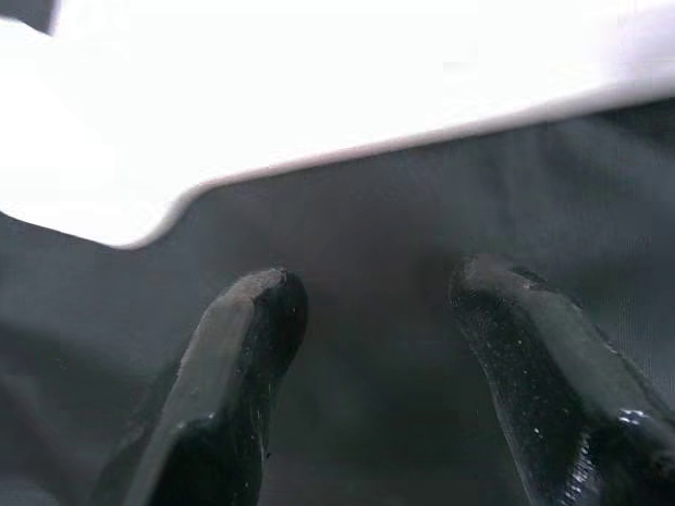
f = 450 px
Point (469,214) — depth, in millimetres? It's about 110 millimetres away.
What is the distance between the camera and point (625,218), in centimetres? About 10.0 centimetres.
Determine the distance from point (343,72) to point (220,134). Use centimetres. Roughly 3.6 centimetres.
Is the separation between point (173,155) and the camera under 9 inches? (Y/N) Y
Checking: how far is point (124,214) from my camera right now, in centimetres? The camera is 13.0 centimetres from point (124,214).
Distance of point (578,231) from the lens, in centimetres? Roughly 10.5 centimetres.
